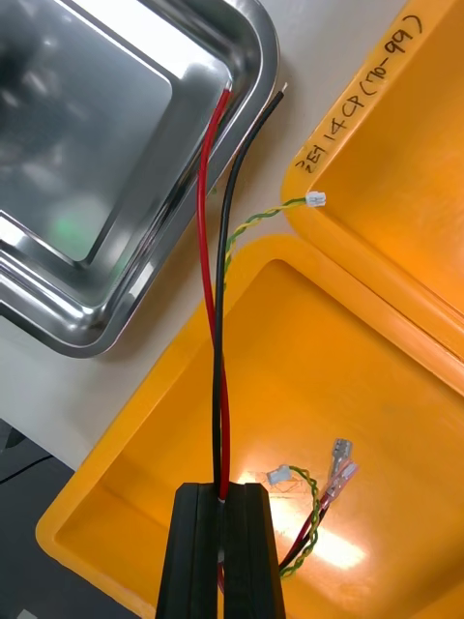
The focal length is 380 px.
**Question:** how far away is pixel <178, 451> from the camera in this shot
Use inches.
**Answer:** 12.9 inches

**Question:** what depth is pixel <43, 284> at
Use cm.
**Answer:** 29.6 centimetres

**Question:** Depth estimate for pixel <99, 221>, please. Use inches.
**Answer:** 11.0 inches

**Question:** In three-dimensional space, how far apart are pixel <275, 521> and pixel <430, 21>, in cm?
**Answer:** 35.6 centimetres

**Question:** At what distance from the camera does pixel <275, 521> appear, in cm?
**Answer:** 33.2 centimetres

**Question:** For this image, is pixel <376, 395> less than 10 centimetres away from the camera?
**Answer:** nope

